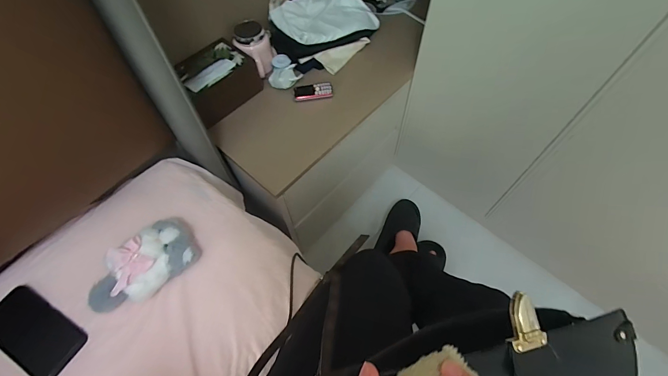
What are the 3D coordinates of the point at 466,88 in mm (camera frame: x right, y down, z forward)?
(408, -306, 997)

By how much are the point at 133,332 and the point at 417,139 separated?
94.3 centimetres

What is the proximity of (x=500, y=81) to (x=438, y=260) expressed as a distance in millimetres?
572

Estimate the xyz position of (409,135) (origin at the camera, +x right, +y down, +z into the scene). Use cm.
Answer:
(26.5, -18.3, 113.2)

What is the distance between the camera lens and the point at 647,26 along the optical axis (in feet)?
2.219

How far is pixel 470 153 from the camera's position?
1.078 m

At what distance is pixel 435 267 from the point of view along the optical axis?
3.387 feet

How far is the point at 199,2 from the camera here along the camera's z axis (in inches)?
29.36

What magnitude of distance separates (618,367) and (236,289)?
20.04 inches

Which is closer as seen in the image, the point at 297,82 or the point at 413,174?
the point at 297,82

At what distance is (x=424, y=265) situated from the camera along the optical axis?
3.400 feet

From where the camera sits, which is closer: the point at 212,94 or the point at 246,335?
the point at 246,335

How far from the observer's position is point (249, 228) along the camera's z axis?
0.626 m

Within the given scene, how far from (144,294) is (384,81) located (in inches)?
28.91

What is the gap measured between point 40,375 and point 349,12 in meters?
1.024

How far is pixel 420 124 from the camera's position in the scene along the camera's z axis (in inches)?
43.32

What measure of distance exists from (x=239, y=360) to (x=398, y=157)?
0.850m

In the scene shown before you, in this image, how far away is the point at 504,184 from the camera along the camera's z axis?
3.402 ft

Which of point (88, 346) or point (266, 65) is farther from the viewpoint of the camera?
point (266, 65)

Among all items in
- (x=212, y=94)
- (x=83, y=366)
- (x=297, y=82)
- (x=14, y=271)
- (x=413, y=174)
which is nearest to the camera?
(x=83, y=366)

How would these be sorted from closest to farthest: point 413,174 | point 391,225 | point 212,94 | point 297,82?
point 212,94 < point 297,82 < point 391,225 < point 413,174

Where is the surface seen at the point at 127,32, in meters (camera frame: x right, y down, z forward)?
(-0.308, -0.233, 0.502)

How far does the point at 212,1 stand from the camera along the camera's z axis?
767mm
